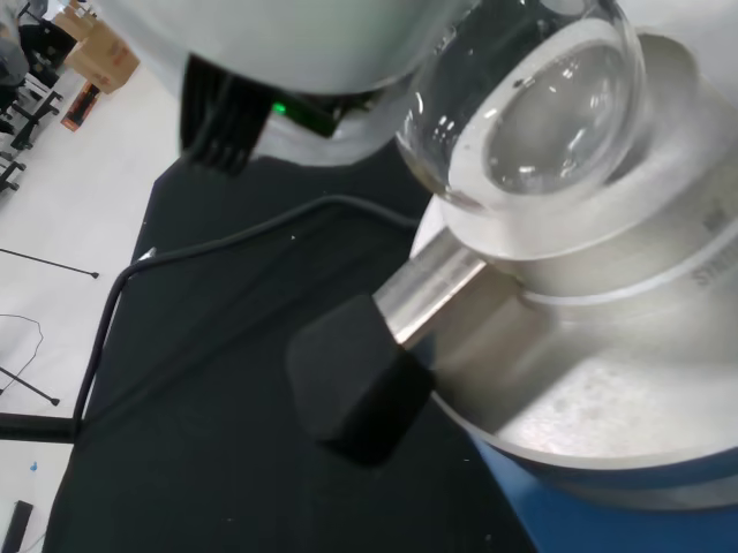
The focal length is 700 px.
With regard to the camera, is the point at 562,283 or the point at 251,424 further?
the point at 251,424

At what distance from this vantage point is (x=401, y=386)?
162 millimetres

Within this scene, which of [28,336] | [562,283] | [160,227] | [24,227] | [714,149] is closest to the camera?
[714,149]

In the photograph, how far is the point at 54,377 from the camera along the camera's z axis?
2659 mm

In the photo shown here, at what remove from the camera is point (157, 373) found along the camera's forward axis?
0.492 meters

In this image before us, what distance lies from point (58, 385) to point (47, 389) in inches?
2.87

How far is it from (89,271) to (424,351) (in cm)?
313.1

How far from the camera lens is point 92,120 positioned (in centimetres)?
455.7

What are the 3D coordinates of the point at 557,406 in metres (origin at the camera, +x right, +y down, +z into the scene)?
(0.040, 0.028, 0.152)

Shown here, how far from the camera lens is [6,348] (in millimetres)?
3201

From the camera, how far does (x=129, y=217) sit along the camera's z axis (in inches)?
122.24

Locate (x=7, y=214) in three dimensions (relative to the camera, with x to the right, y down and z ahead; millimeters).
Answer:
(-2350, -406, 4584)

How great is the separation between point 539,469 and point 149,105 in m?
4.081

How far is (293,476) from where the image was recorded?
1.120ft

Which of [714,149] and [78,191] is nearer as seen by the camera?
[714,149]

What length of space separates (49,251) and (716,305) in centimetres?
385.9

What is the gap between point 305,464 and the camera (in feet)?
1.120

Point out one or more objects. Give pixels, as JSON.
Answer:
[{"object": "bulb", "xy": [524, 110]}]
